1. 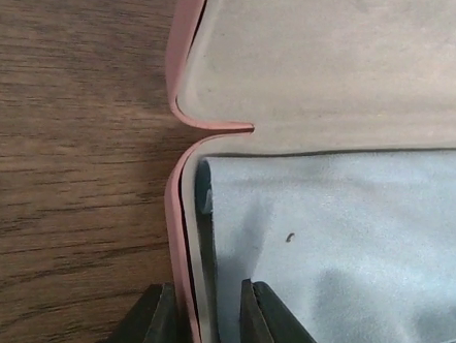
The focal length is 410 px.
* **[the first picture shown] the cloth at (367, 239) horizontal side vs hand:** right
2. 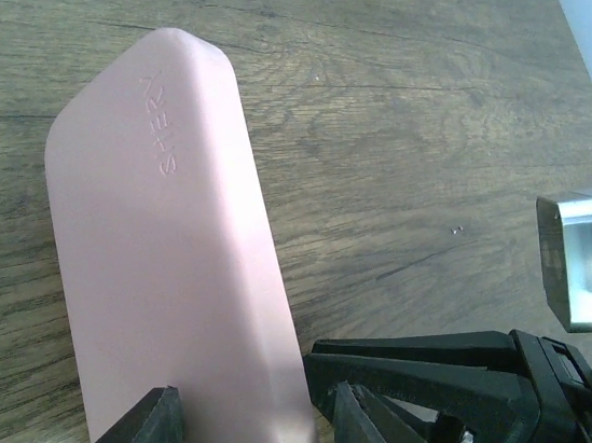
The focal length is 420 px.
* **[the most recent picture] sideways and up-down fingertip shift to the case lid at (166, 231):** 2 cm to the left, 4 cm up
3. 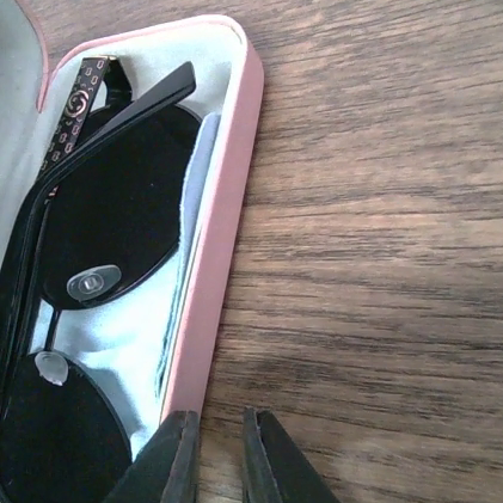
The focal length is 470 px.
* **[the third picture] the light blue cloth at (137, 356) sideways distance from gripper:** 2 cm to the left
